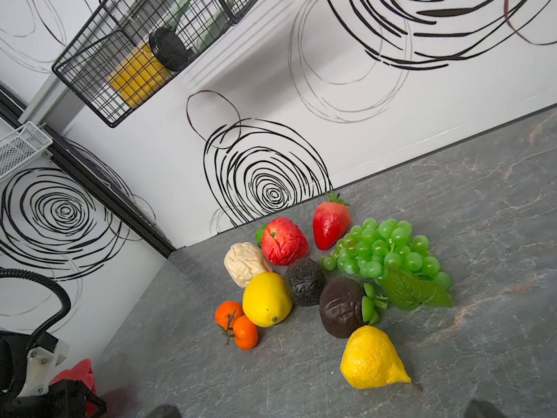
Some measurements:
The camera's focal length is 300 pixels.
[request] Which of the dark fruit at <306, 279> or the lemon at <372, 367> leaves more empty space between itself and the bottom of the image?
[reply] the dark fruit
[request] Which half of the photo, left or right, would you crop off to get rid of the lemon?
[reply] right
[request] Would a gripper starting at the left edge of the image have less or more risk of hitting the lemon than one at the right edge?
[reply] less
